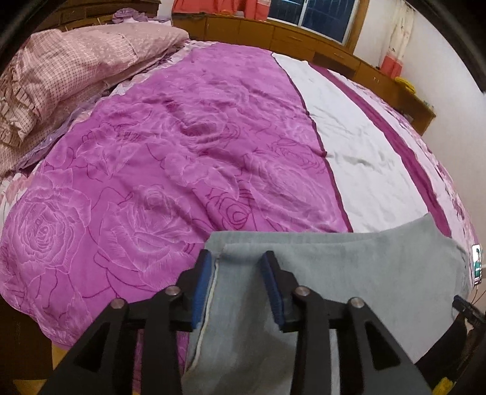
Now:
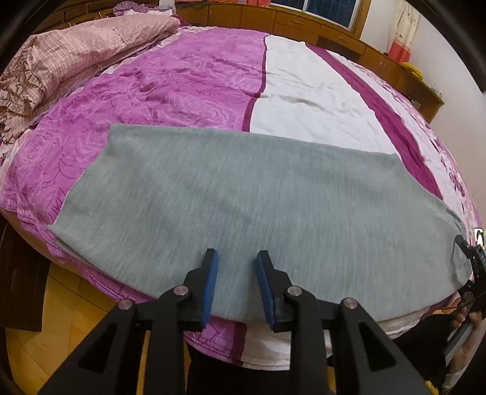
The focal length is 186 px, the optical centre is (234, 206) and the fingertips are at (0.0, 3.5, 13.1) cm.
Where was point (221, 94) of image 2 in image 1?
[293, 152]
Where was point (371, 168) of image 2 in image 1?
[419, 234]
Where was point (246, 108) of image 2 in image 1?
[330, 181]
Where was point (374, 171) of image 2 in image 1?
[421, 236]
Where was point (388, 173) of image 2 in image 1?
[427, 233]
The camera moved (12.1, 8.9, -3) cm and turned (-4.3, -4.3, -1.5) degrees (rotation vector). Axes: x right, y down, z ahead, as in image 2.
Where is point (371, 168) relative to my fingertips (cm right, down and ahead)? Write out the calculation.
In image 1: (419, 234)
Lens distortion: too large to triangulate
Depth ≈ 18.1 cm
Right of the camera ≈ 17.0 cm
Down from the camera ≈ -4.8 cm
From the fingertips = (right, down, depth) - fingertips = (17.0, -4.8, 18.1) - (0.0, 3.5, 13.1) = (17.0, -8.3, 5.0) cm
Would the fingertips close on that exact spot? no
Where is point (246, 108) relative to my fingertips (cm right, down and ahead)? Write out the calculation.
In image 1: (330, 181)
Lens distortion: too large to triangulate
Depth ≈ 22.7 cm
Right of the camera ≈ 1.5 cm
Down from the camera ≈ -13.4 cm
From the fingertips = (right, down, depth) - fingertips = (1.5, -13.4, 22.7) - (0.0, 3.5, 13.1) = (1.5, -16.9, 9.6) cm
Would the fingertips close on that exact spot? no
